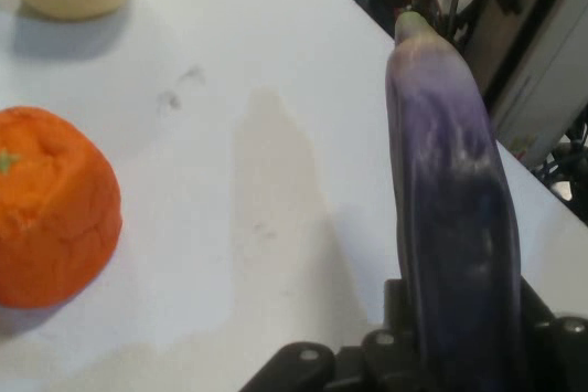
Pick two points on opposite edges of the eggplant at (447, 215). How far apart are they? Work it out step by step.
Physical size ~ 2.8 cm
Endpoints: (397, 220), (514, 209)
Apparent size = sqrt((514 - 397)**2 + (220 - 209)**2) = 118 px
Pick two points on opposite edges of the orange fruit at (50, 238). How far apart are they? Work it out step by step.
Physical size ~ 6.7 cm
Endpoints: (50, 113), (50, 306)
Apparent size = 306 - 113 = 193 px
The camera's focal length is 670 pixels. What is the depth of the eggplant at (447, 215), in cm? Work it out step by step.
Distance from the camera = focal length * physical size / apparent size = 670 * 2.8 / 118 = 15.9 cm
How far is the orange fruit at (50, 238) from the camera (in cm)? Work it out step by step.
Distance from the camera = focal length * physical size / apparent size = 670 * 6.7 / 193 = 23.3 cm
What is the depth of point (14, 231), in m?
0.208
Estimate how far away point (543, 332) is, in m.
0.144
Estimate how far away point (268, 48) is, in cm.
34.1
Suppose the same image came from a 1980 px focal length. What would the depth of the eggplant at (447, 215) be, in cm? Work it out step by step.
Distance from the camera = focal length * physical size / apparent size = 1980 * 2.8 / 118 = 47.0 cm
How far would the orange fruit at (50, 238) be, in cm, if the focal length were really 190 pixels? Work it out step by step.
Distance from the camera = focal length * physical size / apparent size = 190 * 6.7 / 193 = 6.6 cm
